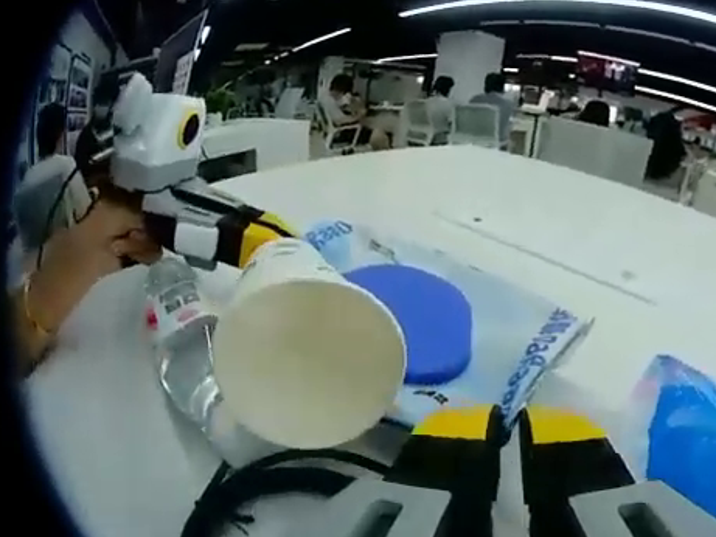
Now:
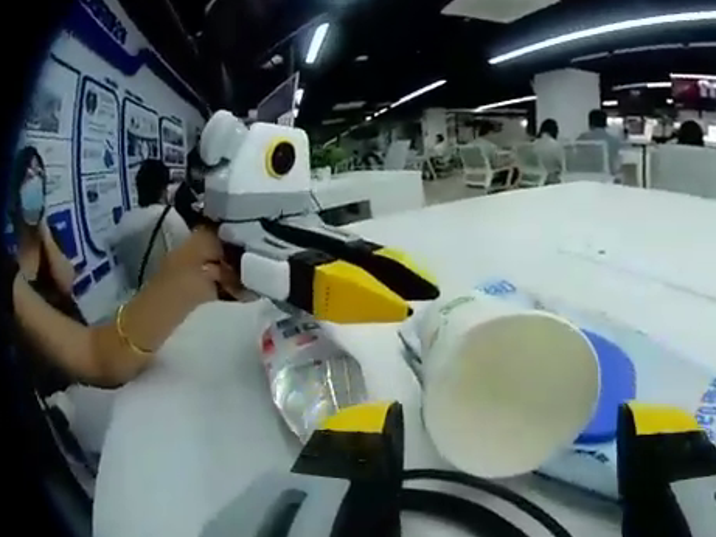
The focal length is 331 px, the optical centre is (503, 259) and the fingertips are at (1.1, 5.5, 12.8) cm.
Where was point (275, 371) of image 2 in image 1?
[160, 348]
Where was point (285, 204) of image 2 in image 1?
[185, 170]
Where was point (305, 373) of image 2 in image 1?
[187, 349]
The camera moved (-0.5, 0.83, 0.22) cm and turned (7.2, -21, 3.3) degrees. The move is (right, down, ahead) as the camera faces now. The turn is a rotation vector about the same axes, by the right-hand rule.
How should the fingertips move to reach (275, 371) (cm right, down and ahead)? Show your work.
Match in image 1: (160, 348)
Lens distortion: too large to triangulate
Depth ≈ 13.3 cm
Right of the camera ≈ -11.7 cm
Down from the camera ≈ 5.8 cm
From the fingertips = (right, down, depth) - fingertips = (-11.7, 5.8, 13.3) - (1.1, 5.5, 12.8) = (-12.8, 0.3, 0.5) cm
Is that point where the fingertips would close? no
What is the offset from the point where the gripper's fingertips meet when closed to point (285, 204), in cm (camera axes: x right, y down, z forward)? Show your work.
Match in image 1: (185, 170)
Lens distortion: too large to triangulate
Depth ≈ 18.6 cm
Right of the camera ≈ -14.8 cm
Down from the camera ≈ -3.8 cm
From the fingertips = (right, down, depth) - fingertips = (-14.8, -3.8, 18.6) - (1.1, 5.5, 12.8) = (-15.9, -9.3, 5.8) cm
Is that point where the fingertips would close? no
